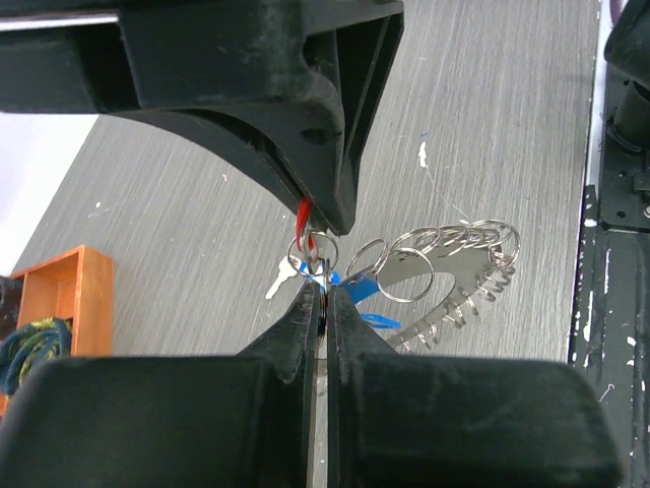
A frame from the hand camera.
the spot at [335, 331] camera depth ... 3.7 inches
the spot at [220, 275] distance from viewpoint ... 17.8 inches
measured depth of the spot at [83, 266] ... 18.3 inches
